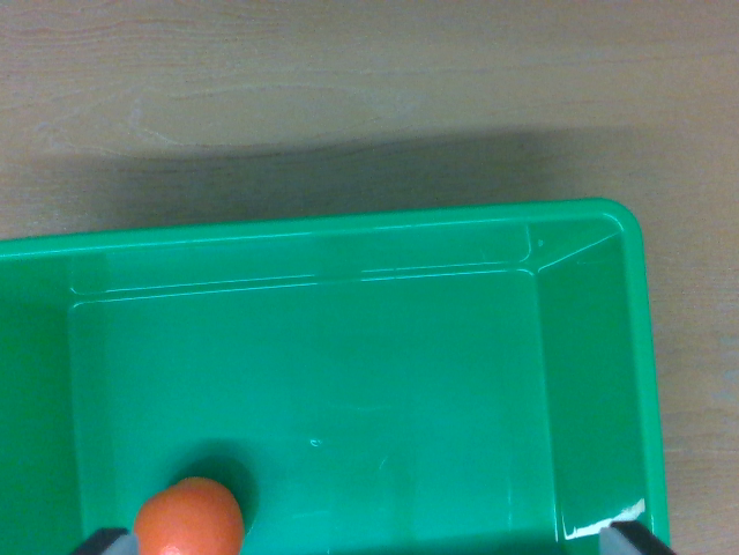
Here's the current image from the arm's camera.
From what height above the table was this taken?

52.8 centimetres

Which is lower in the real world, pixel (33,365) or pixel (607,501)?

Pixel (33,365)

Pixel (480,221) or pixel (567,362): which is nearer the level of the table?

Pixel (567,362)

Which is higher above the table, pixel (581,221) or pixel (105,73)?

Pixel (581,221)

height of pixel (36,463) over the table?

4.9 centimetres

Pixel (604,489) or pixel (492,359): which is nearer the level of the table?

Pixel (492,359)

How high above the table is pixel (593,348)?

8.0 centimetres

